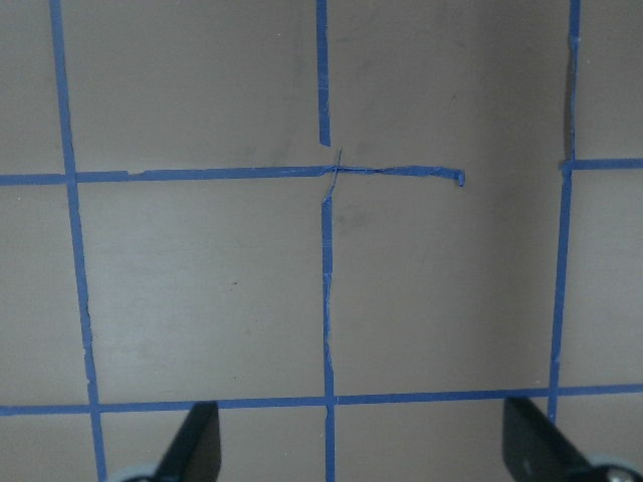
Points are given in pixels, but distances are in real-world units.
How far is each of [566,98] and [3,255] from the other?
57.1 centimetres

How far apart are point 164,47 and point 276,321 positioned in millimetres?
284

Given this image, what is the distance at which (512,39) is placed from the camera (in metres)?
0.44

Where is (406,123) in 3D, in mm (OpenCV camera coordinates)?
(80, -115, 449)

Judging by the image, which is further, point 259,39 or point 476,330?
point 476,330

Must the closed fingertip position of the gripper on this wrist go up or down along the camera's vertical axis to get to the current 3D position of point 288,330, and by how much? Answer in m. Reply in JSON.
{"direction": "down", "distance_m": 0.033}

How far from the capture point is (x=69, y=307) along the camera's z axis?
1.538ft

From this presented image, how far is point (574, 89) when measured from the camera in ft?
1.47

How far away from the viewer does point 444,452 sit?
0.51 meters

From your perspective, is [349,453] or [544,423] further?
[349,453]

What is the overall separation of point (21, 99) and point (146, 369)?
0.29 metres

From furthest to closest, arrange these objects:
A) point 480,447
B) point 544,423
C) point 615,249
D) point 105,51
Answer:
point 480,447 > point 615,249 > point 105,51 > point 544,423

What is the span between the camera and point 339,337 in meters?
0.48

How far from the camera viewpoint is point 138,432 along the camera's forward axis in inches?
19.38

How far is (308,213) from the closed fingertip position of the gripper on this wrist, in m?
0.31

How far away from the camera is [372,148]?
0.45m

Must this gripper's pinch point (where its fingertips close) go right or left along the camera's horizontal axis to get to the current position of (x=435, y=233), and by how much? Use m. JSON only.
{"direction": "right", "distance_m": 0.100}

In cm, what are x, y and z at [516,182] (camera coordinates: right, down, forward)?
(19.2, -6.0, 46.1)

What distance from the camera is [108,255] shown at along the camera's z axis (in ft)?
1.51

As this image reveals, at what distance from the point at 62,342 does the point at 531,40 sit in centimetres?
54.9

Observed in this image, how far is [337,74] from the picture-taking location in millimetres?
440

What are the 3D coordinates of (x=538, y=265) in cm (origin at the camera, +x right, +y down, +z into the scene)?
(21.9, 2.3, 47.5)

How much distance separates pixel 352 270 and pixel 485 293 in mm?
140

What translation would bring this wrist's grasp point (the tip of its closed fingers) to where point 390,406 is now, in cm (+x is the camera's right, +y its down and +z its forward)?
(5.9, 11.6, 33.5)

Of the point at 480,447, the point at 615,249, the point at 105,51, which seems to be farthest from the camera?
the point at 480,447

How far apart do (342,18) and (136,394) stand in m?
0.43
